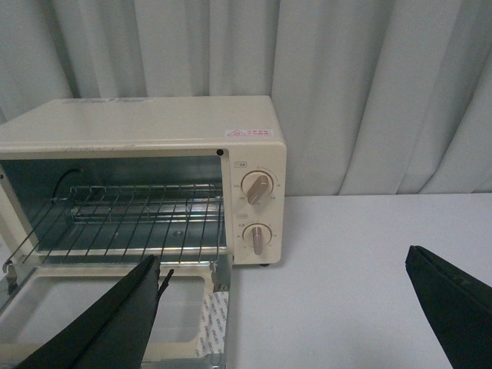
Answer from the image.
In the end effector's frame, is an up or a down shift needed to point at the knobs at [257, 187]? Down.
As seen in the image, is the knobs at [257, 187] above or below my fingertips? Above.
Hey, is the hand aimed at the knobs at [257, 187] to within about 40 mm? nope
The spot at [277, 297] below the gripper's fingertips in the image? Yep.
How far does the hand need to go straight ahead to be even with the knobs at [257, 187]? About 21.6 cm.
